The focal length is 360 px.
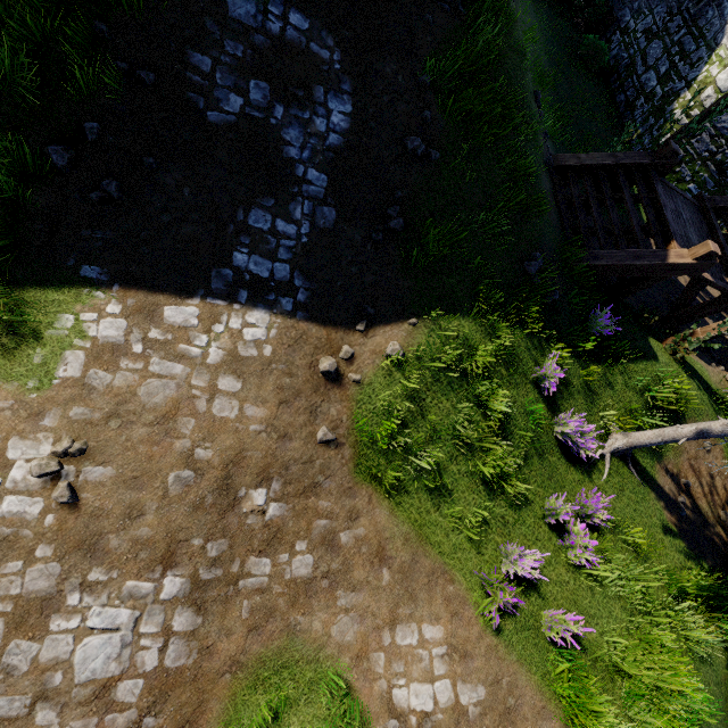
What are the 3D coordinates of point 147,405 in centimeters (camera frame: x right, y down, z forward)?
(-267, 51, 449)

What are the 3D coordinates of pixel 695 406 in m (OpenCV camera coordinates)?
(7.57, 0.97, 8.31)

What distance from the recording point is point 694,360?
9.92 m

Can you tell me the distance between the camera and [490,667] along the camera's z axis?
5.05 metres

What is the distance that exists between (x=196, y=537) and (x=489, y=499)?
14.9 ft

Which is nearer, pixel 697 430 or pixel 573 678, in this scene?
pixel 573 678

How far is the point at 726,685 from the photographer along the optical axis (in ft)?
22.7

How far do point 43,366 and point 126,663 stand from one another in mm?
3411

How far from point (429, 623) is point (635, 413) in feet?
21.0

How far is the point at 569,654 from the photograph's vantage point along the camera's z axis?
5312 mm

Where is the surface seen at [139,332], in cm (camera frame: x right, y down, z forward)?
(-288, -40, 466)

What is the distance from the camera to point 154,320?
15.6 feet

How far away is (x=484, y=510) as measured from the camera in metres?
6.13

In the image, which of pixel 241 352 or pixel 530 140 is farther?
pixel 530 140

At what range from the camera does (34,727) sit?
349 centimetres

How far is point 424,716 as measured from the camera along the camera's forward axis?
4.57 metres

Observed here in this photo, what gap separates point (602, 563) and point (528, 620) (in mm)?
2115

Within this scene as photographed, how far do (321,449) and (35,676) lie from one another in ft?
11.9

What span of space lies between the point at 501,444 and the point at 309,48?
6990 mm

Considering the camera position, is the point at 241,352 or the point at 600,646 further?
the point at 600,646

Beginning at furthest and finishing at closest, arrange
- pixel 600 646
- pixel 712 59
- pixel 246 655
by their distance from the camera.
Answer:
pixel 712 59 > pixel 600 646 > pixel 246 655

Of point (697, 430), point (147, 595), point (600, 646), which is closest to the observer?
point (147, 595)

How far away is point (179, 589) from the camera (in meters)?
4.20
